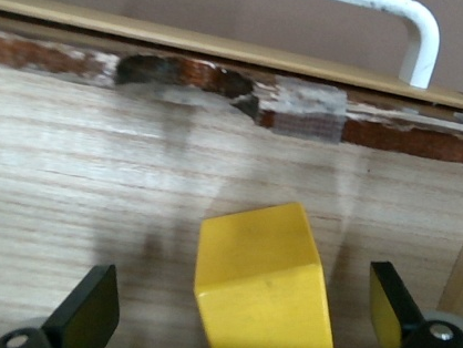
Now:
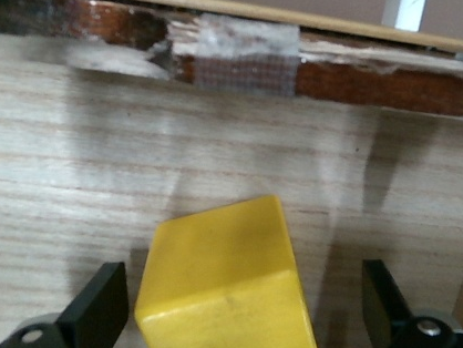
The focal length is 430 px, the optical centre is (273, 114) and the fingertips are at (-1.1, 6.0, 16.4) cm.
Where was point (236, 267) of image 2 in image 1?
[273, 259]
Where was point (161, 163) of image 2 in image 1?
[210, 171]
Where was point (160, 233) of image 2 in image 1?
[206, 227]
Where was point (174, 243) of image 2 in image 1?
[220, 236]
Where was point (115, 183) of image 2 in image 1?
[171, 185]
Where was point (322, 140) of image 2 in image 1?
[342, 161]
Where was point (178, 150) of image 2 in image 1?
[225, 161]
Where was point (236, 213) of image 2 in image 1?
[269, 216]
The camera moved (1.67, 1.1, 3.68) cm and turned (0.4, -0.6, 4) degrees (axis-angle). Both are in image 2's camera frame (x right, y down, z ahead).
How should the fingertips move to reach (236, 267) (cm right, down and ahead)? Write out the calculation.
Match in image 1: (273, 259)
Lens distortion: small
With the camera's turn undone = (273, 259) rotated by (-0.4, 0.6, -4) degrees = (288, 262)
Shift in x = 288 - 236 = 52 px
Pixels from centre = 288 - 273 = 15 px
Depth = (focal length * move right - pixels from centre * move ahead) / shift = (430 * 1.67 - 15 * 3.68) / 52 = (718.1 - 55.2) / 52 = 662.9 / 52 = 12.7 cm
Right of the camera = (x - centre x) * depth / focal length = (236 - 273) * 12.7 / 430 = -1.1 cm
Down from the camera = (y - centre y) * depth / focal length = (267 - 114) * 12.7 / 430 = 4.5 cm
From the fingertips = (right, down, depth) - fingertips = (-1.1, 4.5, 12.7) - (-1.1, 6.0, 16.4) = (0.0, -1.5, -3.7) cm
If I closed now, would that point be between the fingertips? no
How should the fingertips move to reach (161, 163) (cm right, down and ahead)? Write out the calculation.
Match in image 1: (210, 171)
Lens distortion: small
With the camera's turn undone = (210, 171) rotated by (-0.4, 0.6, -4) degrees = (219, 178)
Shift in x = 219 - 161 = 58 px
Pixels from centre = 219 - 273 = -54 px
Depth = (focal length * move right - pixels from centre * move ahead) / shift = (430 * 1.67 - (-54) * 3.68) / 58 = (718.1 - (-198.72)) / 58 = 916.82 / 58 = 15.8 cm
Right of the camera = (x - centre x) * depth / focal length = (161 - 273) * 15.8 / 430 = -4.1 cm
Down from the camera = (y - centre y) * depth / focal length = (163 - 114) * 15.8 / 430 = 1.8 cm
From the fingertips = (right, down, depth) - fingertips = (-4.1, 1.8, 15.8) - (-1.1, 6.0, 16.4) = (-3.0, -4.2, -0.6) cm
If I closed now, would that point be between the fingertips? no
